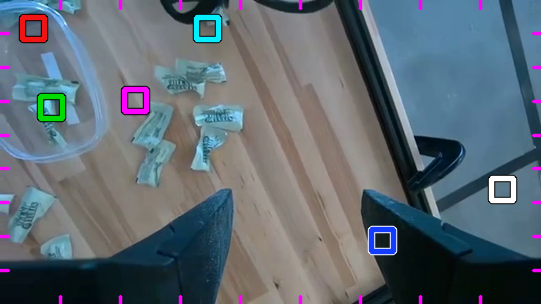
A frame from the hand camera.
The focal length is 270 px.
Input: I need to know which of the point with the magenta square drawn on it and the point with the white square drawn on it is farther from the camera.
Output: Between the point with the magenta square drawn on it and the point with the white square drawn on it, the greater distance from the camera belongs to the point with the white square drawn on it.
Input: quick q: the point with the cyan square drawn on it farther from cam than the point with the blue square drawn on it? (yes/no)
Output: Yes.
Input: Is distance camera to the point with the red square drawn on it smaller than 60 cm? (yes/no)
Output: Yes.
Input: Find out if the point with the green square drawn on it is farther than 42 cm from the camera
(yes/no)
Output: No.
